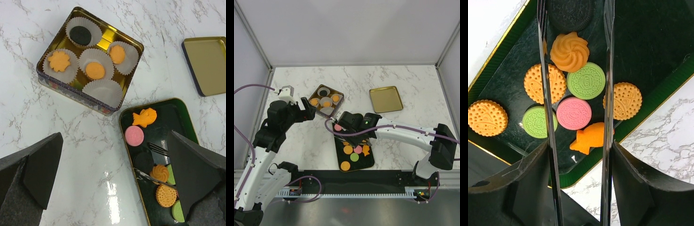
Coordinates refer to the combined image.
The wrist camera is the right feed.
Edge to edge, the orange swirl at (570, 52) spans 4.0 cm.
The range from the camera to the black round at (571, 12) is 19.0 cm.
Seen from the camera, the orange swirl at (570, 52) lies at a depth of 20.1 cm.
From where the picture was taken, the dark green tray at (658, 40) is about 22.0 cm away.
